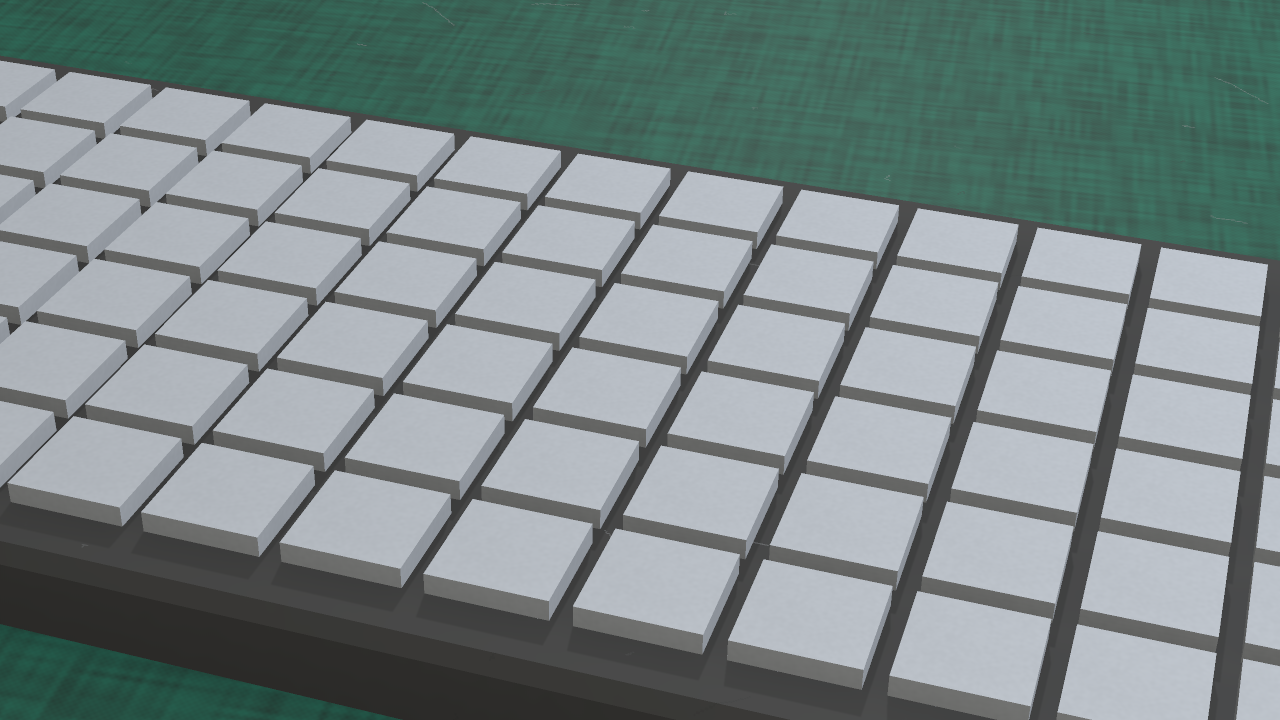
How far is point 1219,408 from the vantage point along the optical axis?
0.929 feet

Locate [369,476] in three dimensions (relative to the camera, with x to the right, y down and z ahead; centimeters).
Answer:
(-3.5, 1.5, 27.1)

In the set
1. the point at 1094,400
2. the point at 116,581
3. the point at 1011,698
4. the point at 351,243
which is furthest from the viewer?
the point at 351,243

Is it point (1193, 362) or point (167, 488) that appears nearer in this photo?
point (167, 488)

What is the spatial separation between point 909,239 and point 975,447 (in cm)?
5.6

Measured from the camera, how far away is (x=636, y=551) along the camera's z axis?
0.836ft

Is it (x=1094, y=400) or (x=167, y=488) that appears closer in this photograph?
(x=167, y=488)

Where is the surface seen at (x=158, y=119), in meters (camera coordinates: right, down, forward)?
(-0.081, -0.041, 0.353)

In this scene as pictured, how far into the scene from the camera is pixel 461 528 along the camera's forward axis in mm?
258

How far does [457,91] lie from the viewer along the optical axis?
1.323 ft

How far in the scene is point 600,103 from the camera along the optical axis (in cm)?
40.0

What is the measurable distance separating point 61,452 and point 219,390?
23mm

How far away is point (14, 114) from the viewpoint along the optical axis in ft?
1.18

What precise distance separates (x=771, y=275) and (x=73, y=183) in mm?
114

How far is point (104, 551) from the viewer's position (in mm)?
258

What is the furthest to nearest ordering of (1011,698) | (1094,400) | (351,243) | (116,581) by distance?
(351,243)
(1094,400)
(116,581)
(1011,698)

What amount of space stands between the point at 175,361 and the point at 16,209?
0.193 feet

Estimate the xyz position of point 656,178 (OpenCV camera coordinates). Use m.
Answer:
(0.003, -0.029, 0.337)

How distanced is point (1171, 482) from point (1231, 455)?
0.037 ft

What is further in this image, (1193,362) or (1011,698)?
(1193,362)

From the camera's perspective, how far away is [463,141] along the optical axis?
0.35m

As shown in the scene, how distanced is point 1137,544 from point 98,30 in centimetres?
25.6

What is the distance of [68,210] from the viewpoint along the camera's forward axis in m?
0.33
